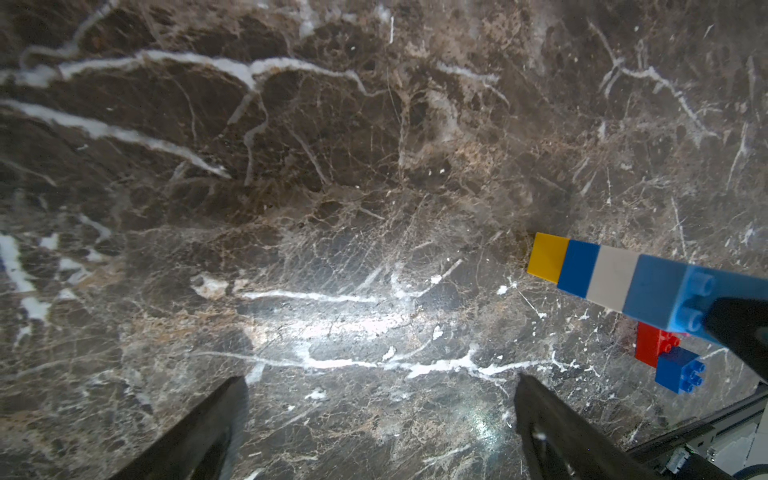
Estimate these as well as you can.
What is the longest dimension of the blue block located at x=582, y=252? Report lengths in m.

Approx. 0.031 m.

How far does the camera sit from the blue block located at x=582, y=252? Report lengths in m.

Approx. 0.168 m.

